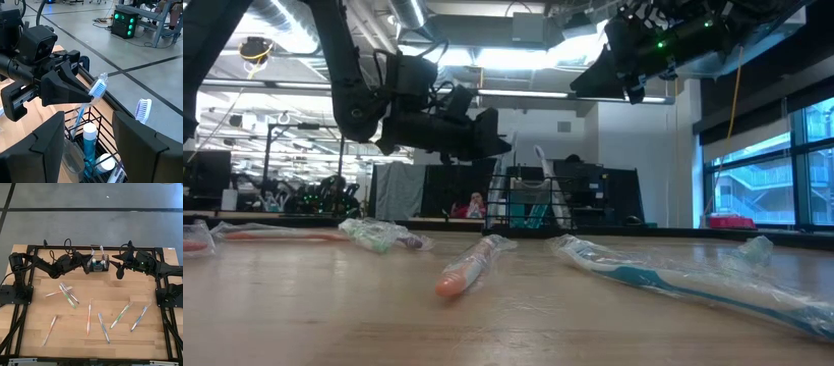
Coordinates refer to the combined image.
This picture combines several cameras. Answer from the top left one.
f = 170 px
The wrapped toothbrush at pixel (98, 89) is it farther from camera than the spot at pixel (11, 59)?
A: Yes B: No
B
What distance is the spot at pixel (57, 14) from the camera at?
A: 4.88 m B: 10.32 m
A
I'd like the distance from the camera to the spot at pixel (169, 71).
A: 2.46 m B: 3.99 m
A
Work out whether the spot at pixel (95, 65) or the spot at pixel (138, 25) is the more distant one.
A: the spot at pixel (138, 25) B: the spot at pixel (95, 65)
A
